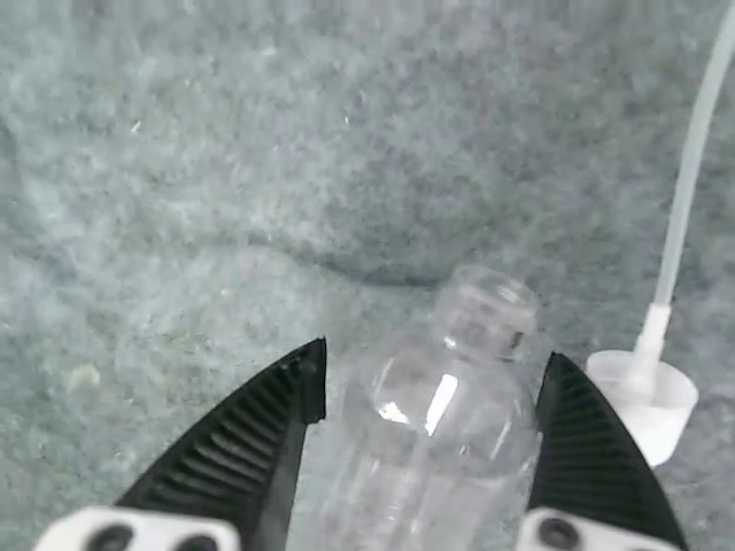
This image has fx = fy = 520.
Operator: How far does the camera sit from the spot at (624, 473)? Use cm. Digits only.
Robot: 8.8
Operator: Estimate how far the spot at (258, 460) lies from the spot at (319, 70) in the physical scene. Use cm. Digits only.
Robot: 8.5
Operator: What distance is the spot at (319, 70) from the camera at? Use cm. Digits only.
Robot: 12.1
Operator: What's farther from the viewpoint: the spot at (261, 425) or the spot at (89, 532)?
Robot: spot at (261, 425)
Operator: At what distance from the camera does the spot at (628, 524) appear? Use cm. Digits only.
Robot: 7.8
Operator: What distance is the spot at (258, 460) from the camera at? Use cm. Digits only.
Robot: 9.4
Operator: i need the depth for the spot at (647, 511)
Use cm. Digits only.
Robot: 8.0
